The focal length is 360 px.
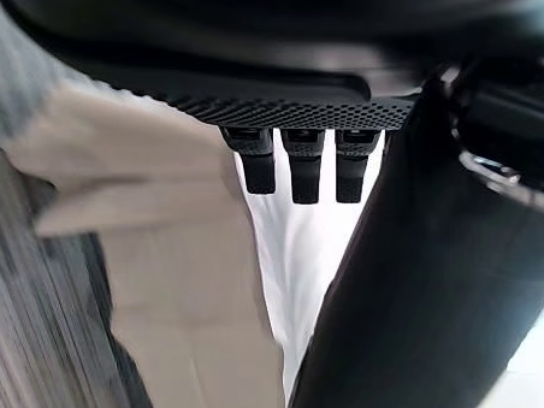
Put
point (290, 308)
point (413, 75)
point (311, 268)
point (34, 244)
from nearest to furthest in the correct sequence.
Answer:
point (413, 75) < point (311, 268) < point (290, 308) < point (34, 244)

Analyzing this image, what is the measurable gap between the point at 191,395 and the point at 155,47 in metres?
0.95

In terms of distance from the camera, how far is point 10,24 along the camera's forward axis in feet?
2.54

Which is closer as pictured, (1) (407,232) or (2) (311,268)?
(1) (407,232)

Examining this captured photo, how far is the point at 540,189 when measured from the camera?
62mm

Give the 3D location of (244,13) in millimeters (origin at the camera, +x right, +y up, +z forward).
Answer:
(-4, 29, 56)

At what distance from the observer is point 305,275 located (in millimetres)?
603

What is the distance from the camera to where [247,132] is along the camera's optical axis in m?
0.12

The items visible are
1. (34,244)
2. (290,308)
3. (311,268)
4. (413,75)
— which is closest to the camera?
(413,75)

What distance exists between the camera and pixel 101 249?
969 mm

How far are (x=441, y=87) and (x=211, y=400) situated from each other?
935mm

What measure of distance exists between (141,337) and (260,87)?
0.92m

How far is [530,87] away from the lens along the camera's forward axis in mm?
60

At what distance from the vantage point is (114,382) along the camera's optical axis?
1.01 m

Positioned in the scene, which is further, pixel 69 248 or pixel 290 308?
pixel 69 248

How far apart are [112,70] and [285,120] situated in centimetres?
3.9

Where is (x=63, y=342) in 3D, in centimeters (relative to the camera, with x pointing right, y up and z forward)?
(-45.1, -30.4, 89.4)

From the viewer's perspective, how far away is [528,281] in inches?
2.45

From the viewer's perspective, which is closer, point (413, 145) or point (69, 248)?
point (413, 145)

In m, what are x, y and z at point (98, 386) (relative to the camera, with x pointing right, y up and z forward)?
(-0.412, -0.443, 0.971)

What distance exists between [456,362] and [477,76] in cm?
5.9

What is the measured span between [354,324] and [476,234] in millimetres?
35

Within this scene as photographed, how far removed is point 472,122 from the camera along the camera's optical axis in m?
0.07
